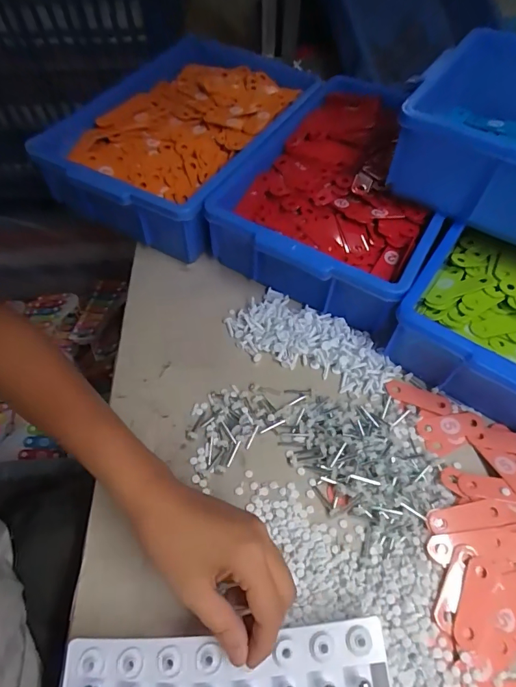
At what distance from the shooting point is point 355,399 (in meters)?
0.443

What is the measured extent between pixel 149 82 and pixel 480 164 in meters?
0.496

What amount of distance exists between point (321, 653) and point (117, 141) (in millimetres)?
602

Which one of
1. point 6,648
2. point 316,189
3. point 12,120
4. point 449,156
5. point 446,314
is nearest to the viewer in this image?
point 6,648

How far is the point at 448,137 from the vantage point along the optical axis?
394mm

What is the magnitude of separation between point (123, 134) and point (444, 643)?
2.144ft

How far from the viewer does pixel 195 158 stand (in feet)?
1.768

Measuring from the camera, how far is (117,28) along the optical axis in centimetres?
74.2

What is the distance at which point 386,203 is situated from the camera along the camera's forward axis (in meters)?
0.492

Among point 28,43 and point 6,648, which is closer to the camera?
point 6,648

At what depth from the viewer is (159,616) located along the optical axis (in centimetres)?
33.9

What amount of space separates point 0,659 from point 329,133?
25.19 inches

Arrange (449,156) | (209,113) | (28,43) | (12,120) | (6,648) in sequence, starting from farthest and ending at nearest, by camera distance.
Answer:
1. (12,120)
2. (28,43)
3. (209,113)
4. (449,156)
5. (6,648)

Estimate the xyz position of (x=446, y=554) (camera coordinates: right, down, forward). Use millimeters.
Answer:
(162, 181, 355)

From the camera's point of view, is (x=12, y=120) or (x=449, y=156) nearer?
(x=449, y=156)

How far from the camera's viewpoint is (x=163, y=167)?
1.769ft

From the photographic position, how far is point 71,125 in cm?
55.9

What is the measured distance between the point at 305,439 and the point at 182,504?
0.157 meters

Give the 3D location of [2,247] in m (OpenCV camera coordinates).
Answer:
(-0.628, -0.237, 1.017)

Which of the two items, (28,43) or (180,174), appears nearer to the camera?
(180,174)

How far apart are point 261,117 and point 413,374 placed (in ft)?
1.305

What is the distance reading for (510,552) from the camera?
35.4 centimetres

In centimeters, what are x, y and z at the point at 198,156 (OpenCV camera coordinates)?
(-7.7, -24.1, 53.4)
